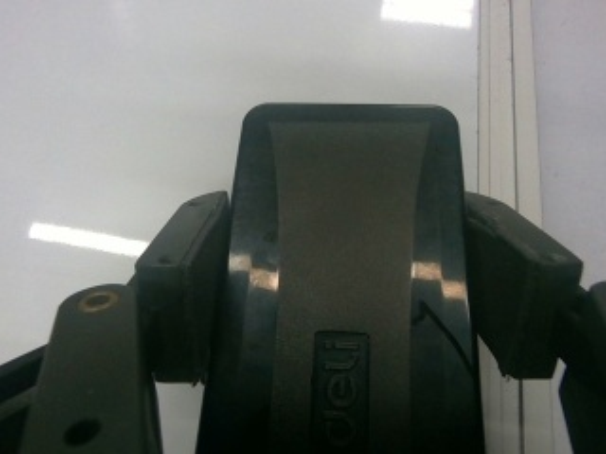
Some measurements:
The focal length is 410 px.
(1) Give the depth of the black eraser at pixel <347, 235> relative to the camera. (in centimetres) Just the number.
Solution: 8.4
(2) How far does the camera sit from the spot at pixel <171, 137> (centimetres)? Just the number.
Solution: 14.0
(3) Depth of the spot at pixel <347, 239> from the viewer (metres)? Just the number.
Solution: 0.084
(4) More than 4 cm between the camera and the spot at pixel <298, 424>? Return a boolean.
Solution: True
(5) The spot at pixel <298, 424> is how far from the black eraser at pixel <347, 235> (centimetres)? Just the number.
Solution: 3.6
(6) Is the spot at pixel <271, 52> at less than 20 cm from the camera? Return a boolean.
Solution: True
